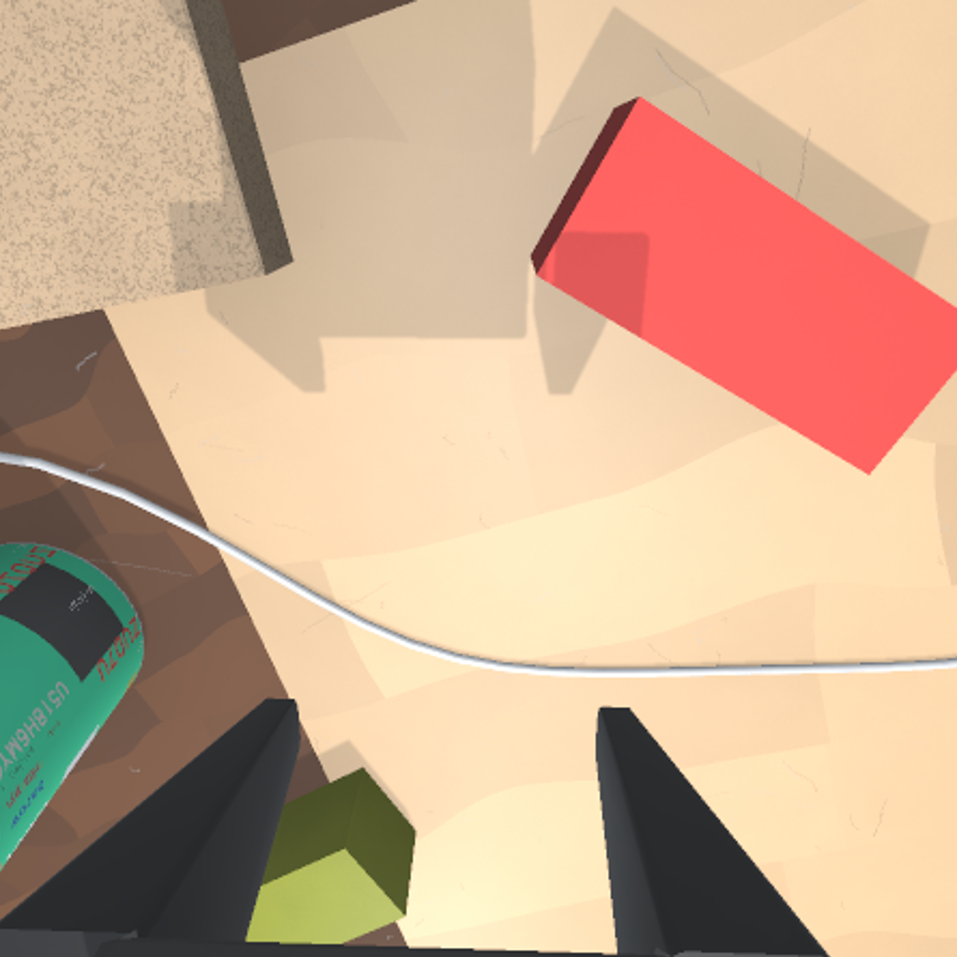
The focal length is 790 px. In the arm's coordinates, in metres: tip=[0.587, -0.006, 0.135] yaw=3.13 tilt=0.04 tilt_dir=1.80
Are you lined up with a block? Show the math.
Block: at (749, 287)
Going straight down, the gripper lands at: (466, 517)
Error right in the image ≈ 0.065 m
Error up in the image ≈ 0.076 m
Image right, in the arm's axes = (cos(yaw), sin(yaw)) = (cos(3.13), sin(3.13)) = (-1.000, 0.012)
Image up, in the arm's axes = (-sin(yaw), cos(yaw)) = (-0.012, -1.000)
Move = error right × image right + error up × image up = 0.065 × (-1.000, 0.012) + 0.076 × (-0.012, -1.000) = (-0.066, -0.075) m
Goal = tip + move = (0.587, -0.006) + (-0.066, -0.075) = (0.521, -0.081) m
Distance to move = √((-0.066)² + (-0.075)²) = 0.100 m
Lined up (within 0.02 m)? 0.100 ≥ 0.02, so no
